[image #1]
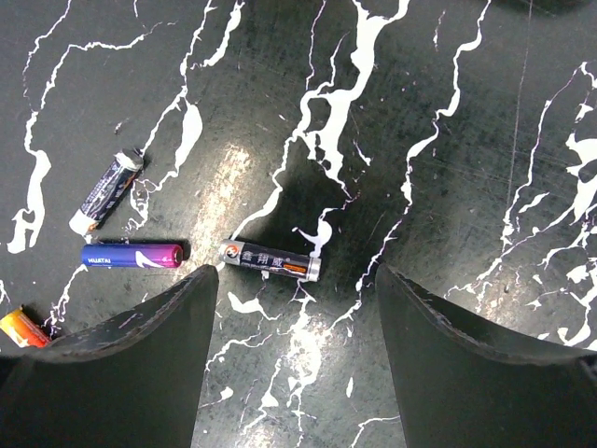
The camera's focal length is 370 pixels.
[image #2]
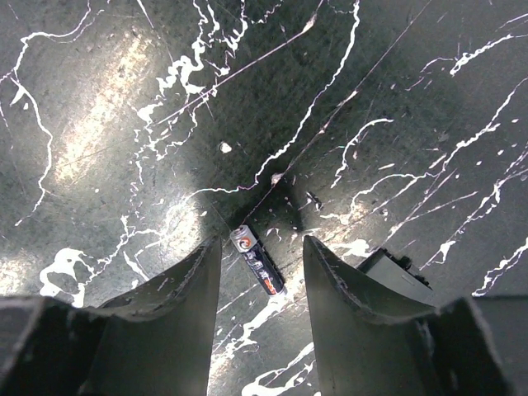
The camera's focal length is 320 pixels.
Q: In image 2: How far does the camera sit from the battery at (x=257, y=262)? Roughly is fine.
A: around 157mm
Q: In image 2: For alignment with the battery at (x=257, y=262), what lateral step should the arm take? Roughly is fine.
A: left by 3mm
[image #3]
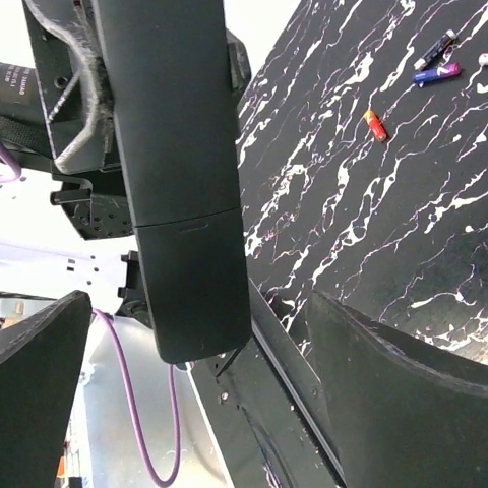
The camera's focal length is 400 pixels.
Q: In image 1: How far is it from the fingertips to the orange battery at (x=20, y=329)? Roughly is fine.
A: around 136mm
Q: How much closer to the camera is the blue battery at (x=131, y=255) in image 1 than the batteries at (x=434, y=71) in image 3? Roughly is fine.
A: 232mm
